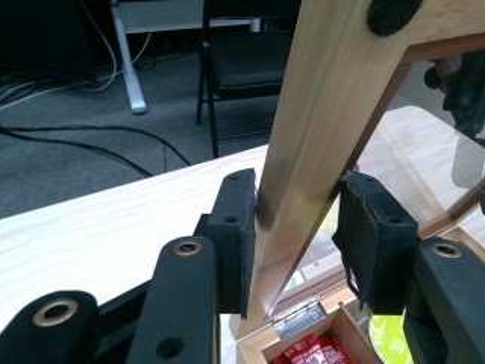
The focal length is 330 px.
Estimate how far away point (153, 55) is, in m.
2.102
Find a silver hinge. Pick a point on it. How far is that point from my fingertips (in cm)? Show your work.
Where the fingertips would meet: at (301, 200), depth ≈ 11.2 cm
Silver hinge: at (305, 314), depth ≈ 23.4 cm
Forward = object depth − fingertip depth = 23.4 − 11.2 = 12.2 cm
Right of the fingertips ≈ 1.5 cm
Down from the fingertips ≈ 8.9 cm
Straight-line distance = √(forward² + right² + down²) = √(12.2² + 1.5² + 8.9²) = 15.2 cm
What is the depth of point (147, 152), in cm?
142.3
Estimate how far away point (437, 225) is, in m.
0.291
